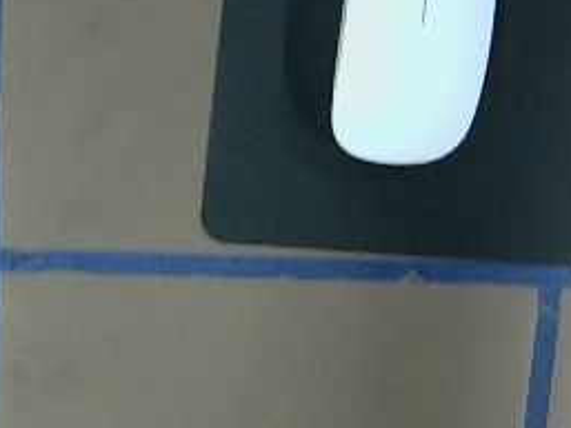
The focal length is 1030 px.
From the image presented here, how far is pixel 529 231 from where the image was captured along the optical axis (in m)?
0.446

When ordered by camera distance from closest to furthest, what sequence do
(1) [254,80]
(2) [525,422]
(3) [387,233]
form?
1. (1) [254,80]
2. (3) [387,233]
3. (2) [525,422]

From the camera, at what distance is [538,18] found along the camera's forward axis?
0.425m

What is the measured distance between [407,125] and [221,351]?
120 mm

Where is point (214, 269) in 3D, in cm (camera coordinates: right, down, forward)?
(-2.9, 2.3, 42.1)

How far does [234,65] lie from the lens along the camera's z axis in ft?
1.320

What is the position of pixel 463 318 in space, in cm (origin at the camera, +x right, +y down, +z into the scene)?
(7.3, 4.3, 44.9)

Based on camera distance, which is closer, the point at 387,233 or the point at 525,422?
the point at 387,233

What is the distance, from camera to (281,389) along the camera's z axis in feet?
1.442

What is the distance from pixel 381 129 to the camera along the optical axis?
0.403 m

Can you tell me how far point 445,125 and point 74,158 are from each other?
0.145 metres

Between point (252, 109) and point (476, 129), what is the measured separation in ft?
0.303

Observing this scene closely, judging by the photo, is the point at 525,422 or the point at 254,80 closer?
the point at 254,80

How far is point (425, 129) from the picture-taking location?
0.407 meters

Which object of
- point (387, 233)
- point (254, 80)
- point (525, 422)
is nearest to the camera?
point (254, 80)

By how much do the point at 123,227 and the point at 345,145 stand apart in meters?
0.093

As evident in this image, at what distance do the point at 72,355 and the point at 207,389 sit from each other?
5.8 centimetres

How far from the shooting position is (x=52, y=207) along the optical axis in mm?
400

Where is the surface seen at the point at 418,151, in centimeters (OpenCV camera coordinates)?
(5.1, -2.4, 40.9)

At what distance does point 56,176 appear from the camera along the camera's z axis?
15.66 inches

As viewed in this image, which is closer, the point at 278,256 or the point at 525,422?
the point at 278,256

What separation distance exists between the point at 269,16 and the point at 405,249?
4.40 inches

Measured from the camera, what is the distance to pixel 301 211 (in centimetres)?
42.3
